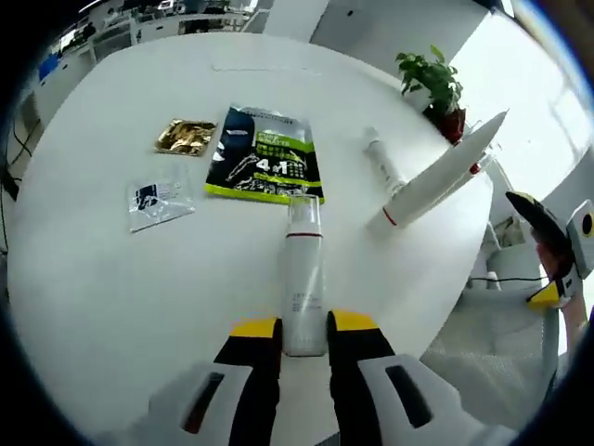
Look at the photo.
the tall white tube at pixel (x=443, y=175) / the white bottle at pixel (x=303, y=279) distance	13.2 centimetres
farther from lens, the small gold foil packet at pixel (x=186, y=136) or the slim white tube at pixel (x=382, y=170)	the slim white tube
the potted plant at pixel (x=430, y=78) z-depth	52.6 centimetres
closer to camera (the surface at (x=253, y=163) vs the tall white tube at pixel (x=443, y=175))	the tall white tube at pixel (x=443, y=175)
